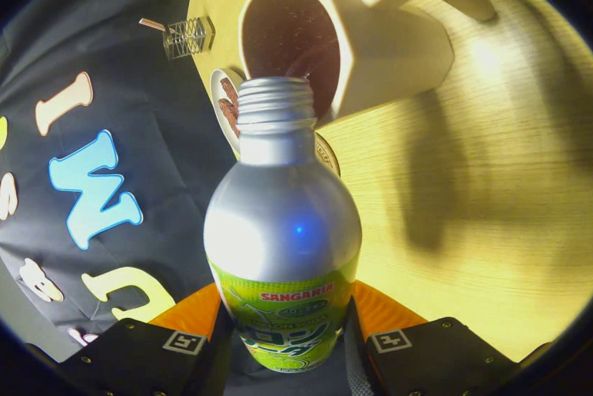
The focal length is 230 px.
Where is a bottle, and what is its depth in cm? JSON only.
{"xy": [280, 224], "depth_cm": 7.3}
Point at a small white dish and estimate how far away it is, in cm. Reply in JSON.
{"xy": [220, 74], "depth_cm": 39.4}
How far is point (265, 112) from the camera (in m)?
0.074
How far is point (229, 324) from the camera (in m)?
0.102
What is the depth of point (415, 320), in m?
0.079
